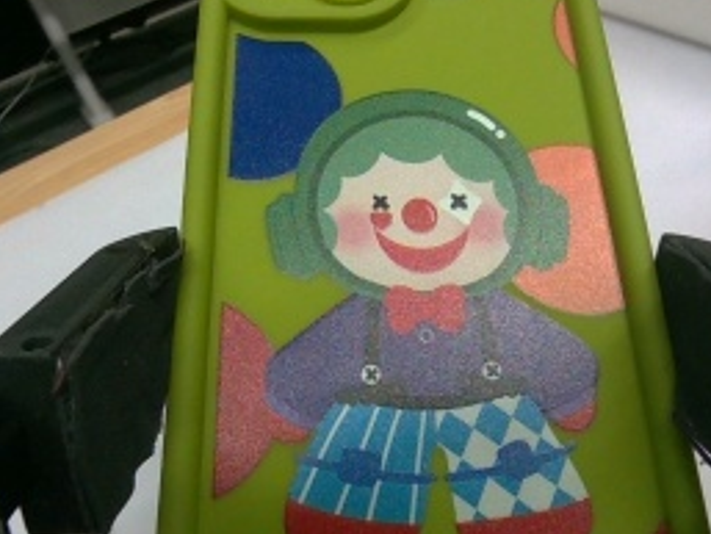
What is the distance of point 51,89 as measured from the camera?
6.113 ft

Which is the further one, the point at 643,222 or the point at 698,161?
the point at 698,161

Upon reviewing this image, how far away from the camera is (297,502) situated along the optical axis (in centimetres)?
7.7

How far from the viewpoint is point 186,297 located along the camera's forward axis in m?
0.084

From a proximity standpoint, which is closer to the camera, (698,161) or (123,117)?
(698,161)

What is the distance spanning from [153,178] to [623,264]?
325 mm

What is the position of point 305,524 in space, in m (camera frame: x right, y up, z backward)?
(-0.006, -0.032, -0.076)

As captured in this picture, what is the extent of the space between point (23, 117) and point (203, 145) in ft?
6.487

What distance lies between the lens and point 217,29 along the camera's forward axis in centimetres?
9.7

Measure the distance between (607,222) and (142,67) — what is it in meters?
2.018

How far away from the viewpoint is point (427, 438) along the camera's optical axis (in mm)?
79

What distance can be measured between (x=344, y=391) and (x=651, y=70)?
355 mm

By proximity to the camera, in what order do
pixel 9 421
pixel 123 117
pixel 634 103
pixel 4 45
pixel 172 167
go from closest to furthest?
pixel 9 421
pixel 634 103
pixel 172 167
pixel 123 117
pixel 4 45

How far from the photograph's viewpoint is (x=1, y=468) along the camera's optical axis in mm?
63

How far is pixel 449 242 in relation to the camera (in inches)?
3.44

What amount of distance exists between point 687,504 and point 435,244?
0.048 m

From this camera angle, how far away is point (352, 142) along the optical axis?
92 millimetres

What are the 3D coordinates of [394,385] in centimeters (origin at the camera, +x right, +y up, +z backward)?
(0.5, -1.6, -8.2)

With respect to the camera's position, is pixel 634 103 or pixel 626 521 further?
pixel 634 103

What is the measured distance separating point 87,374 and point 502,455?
0.053 meters

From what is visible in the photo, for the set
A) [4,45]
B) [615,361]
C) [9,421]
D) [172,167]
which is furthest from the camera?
[4,45]

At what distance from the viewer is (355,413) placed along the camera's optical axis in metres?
0.080

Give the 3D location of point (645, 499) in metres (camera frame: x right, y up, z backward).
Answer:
(0.039, -0.031, -0.081)
